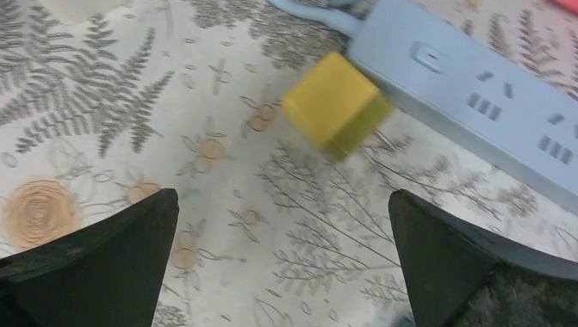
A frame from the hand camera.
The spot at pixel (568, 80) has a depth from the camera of 220 mm.
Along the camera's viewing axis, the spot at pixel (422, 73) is 186 mm out.
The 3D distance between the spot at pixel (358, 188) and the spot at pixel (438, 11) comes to 117 mm.
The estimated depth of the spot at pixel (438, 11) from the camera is 219 mm.
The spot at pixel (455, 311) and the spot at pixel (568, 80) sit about 197 mm from each other.
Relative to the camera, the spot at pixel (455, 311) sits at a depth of 95 mm.
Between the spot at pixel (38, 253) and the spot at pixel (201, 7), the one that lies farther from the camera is the spot at pixel (201, 7).
